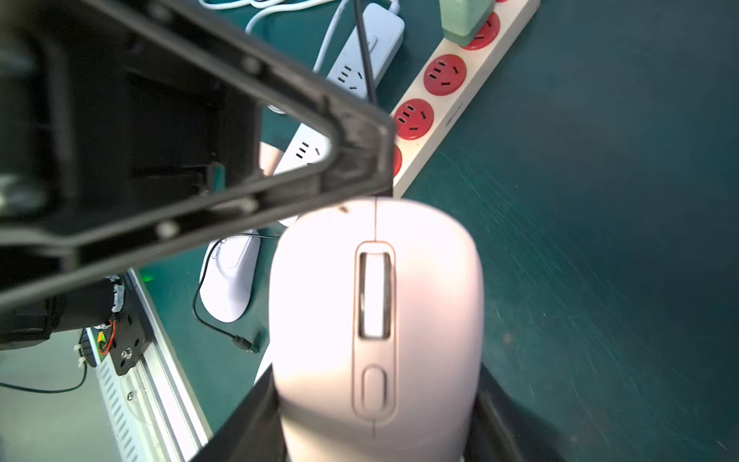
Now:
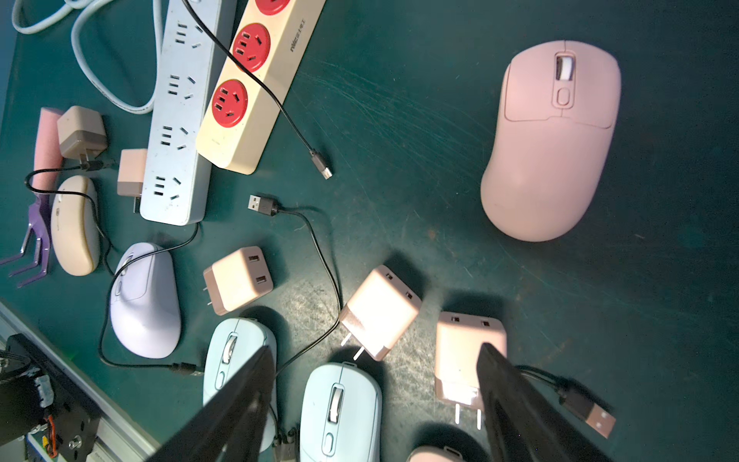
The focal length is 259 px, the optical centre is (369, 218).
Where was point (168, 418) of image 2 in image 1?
[208, 374]
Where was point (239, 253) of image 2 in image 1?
hidden
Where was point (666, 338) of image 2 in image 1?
out of view
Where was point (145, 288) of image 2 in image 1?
[236, 262]
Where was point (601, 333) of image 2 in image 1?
out of view
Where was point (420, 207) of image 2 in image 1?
[504, 309]
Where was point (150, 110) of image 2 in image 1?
[286, 113]
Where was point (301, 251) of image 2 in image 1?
hidden
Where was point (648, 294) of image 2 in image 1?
out of view
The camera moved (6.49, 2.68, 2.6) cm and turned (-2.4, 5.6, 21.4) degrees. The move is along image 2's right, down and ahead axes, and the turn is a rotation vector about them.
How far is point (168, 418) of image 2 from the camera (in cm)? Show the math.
In image 1: (208, 374)
Lens distortion: small, but non-square pixels can throw off triangulation
Depth: about 26.8 cm
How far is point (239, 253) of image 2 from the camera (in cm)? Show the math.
In image 1: hidden, so can't triangulate
Depth: about 21.3 cm
